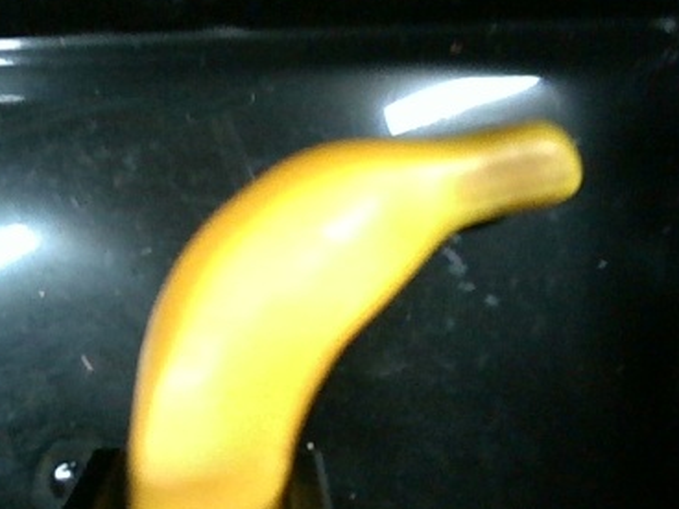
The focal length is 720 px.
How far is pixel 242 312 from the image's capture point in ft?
0.43

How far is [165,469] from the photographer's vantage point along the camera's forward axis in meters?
0.13

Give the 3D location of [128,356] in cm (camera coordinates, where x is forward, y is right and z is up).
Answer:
(16.9, -5.1, -2.5)

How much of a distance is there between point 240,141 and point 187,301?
0.165 feet

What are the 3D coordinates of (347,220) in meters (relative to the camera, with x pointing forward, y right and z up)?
(0.135, 0.001, 0.006)

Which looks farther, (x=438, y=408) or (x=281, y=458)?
(x=438, y=408)

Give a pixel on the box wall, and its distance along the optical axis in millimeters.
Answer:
[205, 54], 166 millimeters

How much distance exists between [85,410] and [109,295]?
2.9cm

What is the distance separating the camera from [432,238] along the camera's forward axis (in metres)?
0.14

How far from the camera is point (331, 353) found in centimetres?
13.8

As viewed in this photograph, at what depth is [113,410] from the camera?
16.9cm

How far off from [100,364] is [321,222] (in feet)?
0.24

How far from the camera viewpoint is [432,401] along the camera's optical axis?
0.17 metres

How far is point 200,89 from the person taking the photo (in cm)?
16.6

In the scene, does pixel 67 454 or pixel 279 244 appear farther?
pixel 67 454

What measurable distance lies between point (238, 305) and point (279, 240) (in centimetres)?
1.4

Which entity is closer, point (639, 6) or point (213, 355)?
point (213, 355)

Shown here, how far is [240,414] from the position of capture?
13.2 cm
